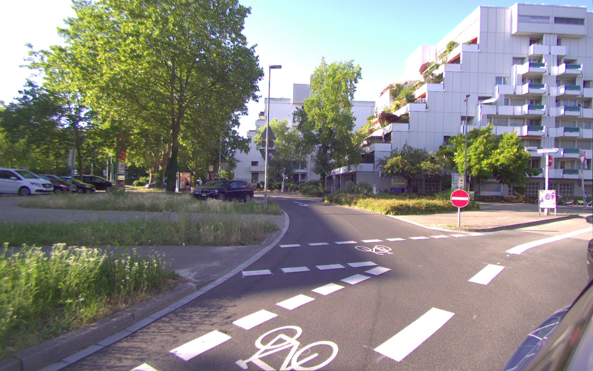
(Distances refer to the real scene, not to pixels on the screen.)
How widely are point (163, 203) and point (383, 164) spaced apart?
26254 millimetres

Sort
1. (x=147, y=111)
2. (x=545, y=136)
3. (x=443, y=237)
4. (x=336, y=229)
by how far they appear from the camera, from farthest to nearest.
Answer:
(x=545, y=136), (x=147, y=111), (x=336, y=229), (x=443, y=237)

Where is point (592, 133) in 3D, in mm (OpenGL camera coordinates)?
(41191, 6407, -42141)

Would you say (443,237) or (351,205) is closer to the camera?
(443,237)

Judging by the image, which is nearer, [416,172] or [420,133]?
[416,172]

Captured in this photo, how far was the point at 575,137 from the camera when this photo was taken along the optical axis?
42.9m

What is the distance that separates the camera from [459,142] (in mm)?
36649

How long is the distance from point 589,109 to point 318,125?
125 feet

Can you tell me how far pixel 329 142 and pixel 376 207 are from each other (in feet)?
75.4

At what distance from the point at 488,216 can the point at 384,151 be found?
95.8 ft

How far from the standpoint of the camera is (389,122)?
43.5m

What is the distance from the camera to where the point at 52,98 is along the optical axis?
83.5 ft

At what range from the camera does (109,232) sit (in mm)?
6966

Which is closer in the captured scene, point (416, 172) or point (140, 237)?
point (140, 237)

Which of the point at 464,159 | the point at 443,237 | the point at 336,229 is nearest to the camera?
the point at 443,237

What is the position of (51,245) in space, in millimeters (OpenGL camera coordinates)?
(-4800, -1211, -6107)

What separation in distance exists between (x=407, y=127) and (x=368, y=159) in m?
6.76

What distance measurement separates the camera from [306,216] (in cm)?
1353

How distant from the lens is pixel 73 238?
6.61 metres

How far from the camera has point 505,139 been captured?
3297 centimetres

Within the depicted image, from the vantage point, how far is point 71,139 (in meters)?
28.2

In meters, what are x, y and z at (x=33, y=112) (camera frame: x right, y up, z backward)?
(-20.50, 5.33, -24.28)

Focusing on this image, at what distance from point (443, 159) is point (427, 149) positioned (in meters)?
6.36
